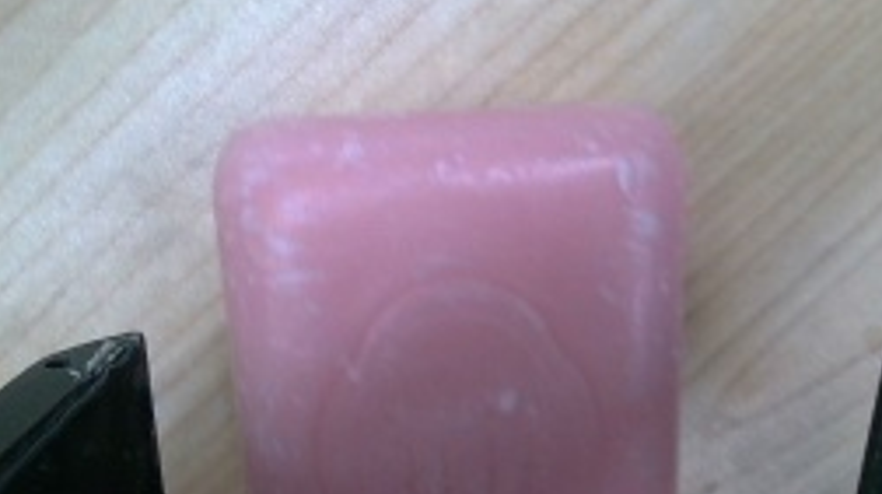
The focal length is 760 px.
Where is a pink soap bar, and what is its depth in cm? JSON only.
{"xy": [449, 243], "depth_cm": 8.1}
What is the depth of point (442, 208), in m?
0.08
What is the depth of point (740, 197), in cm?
10.8
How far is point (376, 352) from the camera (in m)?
0.08
